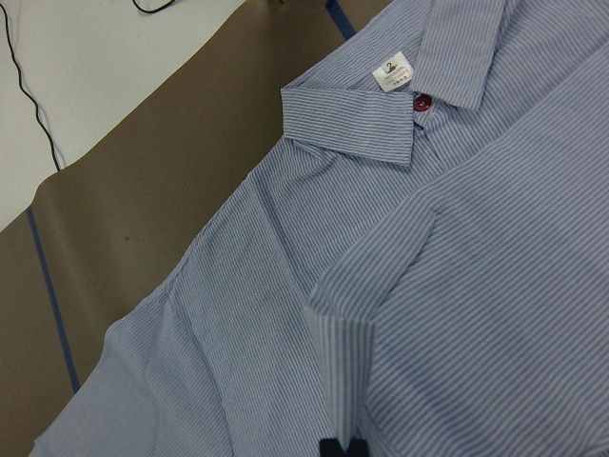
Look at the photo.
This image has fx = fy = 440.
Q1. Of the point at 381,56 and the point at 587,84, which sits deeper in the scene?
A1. The point at 381,56

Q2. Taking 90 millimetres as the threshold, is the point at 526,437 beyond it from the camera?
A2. Yes

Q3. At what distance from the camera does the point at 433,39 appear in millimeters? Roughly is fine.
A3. 311 millimetres

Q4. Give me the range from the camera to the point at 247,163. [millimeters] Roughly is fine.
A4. 380 millimetres

